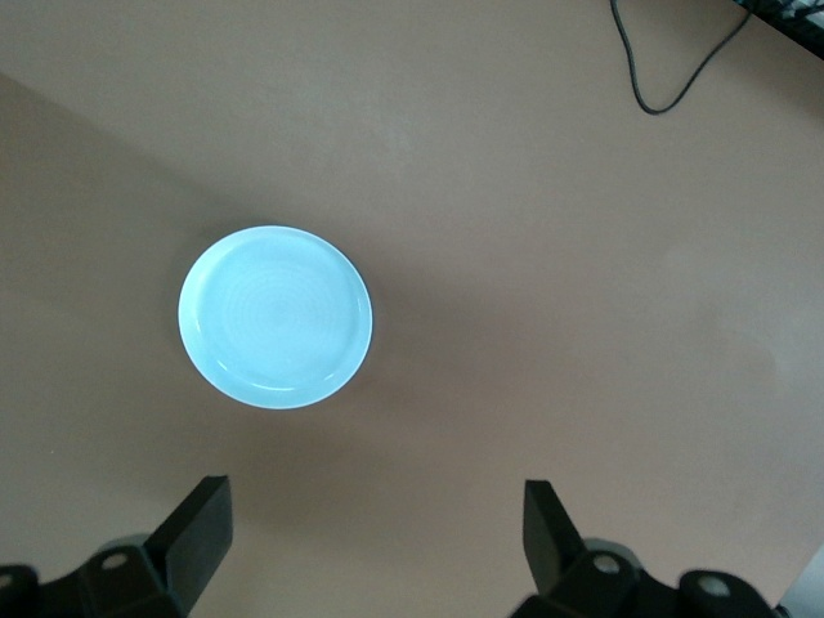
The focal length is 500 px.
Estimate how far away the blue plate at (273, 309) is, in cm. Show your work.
Actual size ≈ 18.7 cm
Edges: (179, 318), (371, 318)
Size in the image = 371 - 179 = 192 px
Distance = focal length × actual size / size in the image = 500 × 18.7 / 192 = 48.7 cm
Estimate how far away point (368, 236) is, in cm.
49.3
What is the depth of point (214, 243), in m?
0.465
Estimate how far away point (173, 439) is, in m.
0.528
